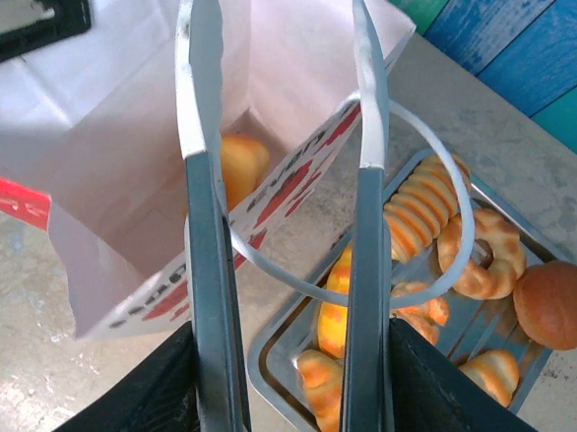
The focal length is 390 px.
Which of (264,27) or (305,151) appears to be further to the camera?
(264,27)

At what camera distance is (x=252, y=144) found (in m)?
0.330

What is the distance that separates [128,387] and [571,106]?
60.5 cm

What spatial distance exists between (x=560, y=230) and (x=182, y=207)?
463 millimetres

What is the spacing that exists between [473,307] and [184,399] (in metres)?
0.435

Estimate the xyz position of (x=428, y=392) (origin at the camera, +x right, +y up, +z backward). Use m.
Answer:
(0.024, -0.030, -0.065)

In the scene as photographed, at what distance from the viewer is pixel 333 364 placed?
0.371 m

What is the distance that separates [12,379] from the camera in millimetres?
357

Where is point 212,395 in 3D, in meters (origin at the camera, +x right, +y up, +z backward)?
(-0.015, -0.036, -0.078)

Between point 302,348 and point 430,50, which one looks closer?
point 302,348

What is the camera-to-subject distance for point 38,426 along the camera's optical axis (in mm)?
351

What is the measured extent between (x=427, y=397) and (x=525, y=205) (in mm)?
505

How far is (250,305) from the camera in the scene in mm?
405

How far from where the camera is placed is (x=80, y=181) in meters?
0.259

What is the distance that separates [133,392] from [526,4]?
1.806 ft

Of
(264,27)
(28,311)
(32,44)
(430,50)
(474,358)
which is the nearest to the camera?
(32,44)

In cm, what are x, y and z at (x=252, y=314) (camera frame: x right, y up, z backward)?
(-3.7, -10.2, -40.3)

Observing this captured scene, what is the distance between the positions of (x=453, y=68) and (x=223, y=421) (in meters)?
0.562

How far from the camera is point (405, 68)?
0.510 meters

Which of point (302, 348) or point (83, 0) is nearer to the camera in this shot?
point (83, 0)

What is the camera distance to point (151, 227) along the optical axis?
38.7 cm

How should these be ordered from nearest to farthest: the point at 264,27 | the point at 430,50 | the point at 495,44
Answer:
the point at 264,27, the point at 495,44, the point at 430,50

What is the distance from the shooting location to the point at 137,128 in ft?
0.895
